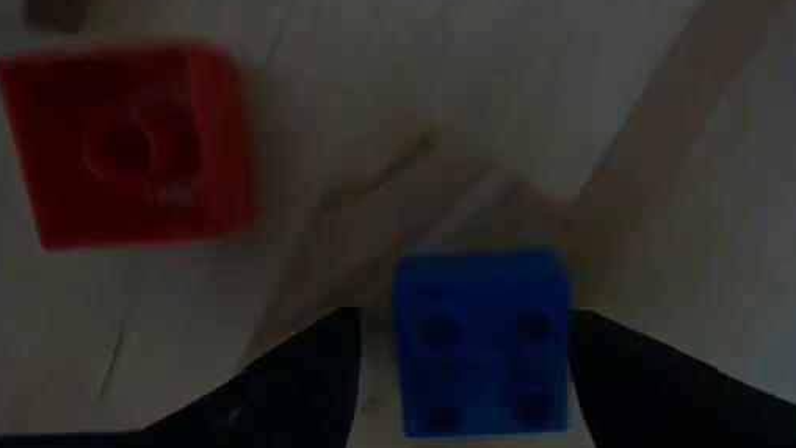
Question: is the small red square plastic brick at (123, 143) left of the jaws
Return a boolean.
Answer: true

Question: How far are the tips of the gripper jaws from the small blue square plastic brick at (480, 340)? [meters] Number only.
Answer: 0.011

